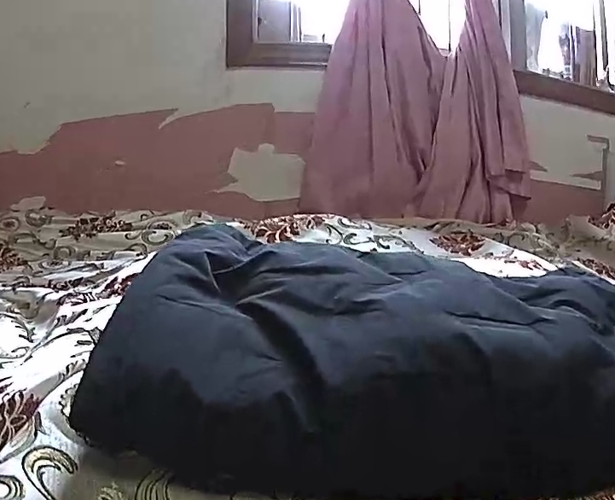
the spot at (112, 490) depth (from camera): 1 ft
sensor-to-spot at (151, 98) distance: 5 ft
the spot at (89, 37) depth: 5 ft
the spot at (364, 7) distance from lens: 5 ft
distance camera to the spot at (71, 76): 5 ft
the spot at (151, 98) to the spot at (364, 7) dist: 2 ft
